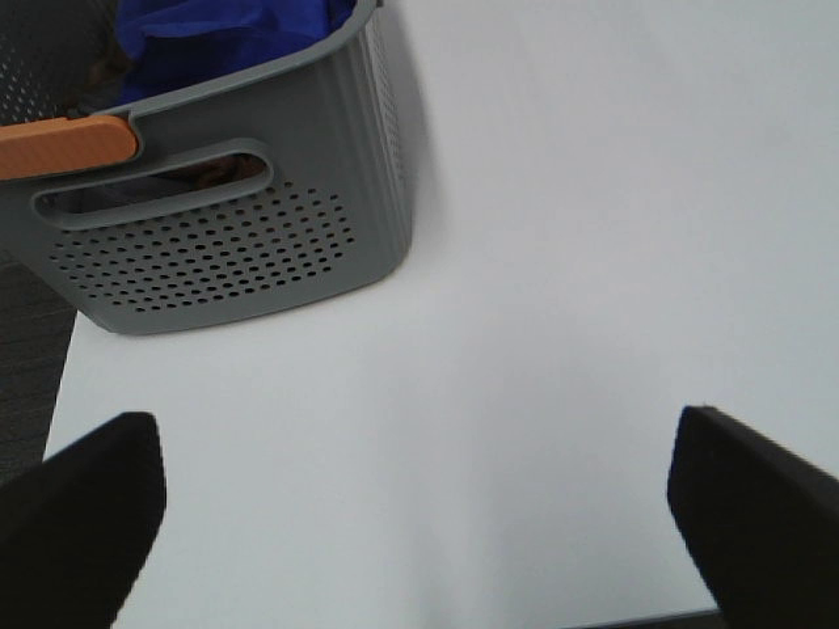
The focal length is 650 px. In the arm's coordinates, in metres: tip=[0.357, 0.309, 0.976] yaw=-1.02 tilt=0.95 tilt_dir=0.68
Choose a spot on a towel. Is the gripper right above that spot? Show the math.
Towel: pixel (235, 33)
Spot straight below the gripper: (488, 615)
Error right in the picture ≈ -0.163 m
Error up in the picture ≈ 0.381 m
Picture right, in the arm's axes = (cos(yaw), sin(yaw)) = (cos(-1.02), sin(-1.02)) = (0.523, -0.852)
Picture up, in the arm's axes = (-sin(yaw), cos(yaw)) = (0.852, 0.523)
Move = error right * picture right + error up * picture up = -0.163 * (0.523, -0.852) + 0.381 * (0.852, 0.523) = (0.239, 0.338) m
Target = tip + move = (0.357, 0.309) + (0.239, 0.338) = (0.596, 0.647) m
Length of the move = sqrt(0.239^2 + 0.338^2) = 0.414 m
Lined up (within 0.02 m)? 0.414 >= 0.02, so no
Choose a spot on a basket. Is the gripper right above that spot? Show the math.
Basket: pixel (222, 249)
Spot straight below the gripper: (488, 615)
Error right in the picture ≈ -0.139 m
Error up in the picture ≈ 0.182 m
Picture right, in the arm's axes = (cos(yaw), sin(yaw)) = (cos(-1.02), sin(-1.02)) = (0.523, -0.852)
Picture up, in the arm's axes = (-sin(yaw), cos(yaw)) = (0.852, 0.523)
Move = error right * picture right + error up * picture up = -0.139 * (0.523, -0.852) + 0.182 * (0.852, 0.523) = (0.082, 0.214) m
Target = tip + move = (0.357, 0.309) + (0.082, 0.214) = (0.439, 0.523) m
Length of the move = sqrt(0.082^2 + 0.214^2) = 0.229 m
Lined up (within 0.02 m)? 0.229 >= 0.02, so no
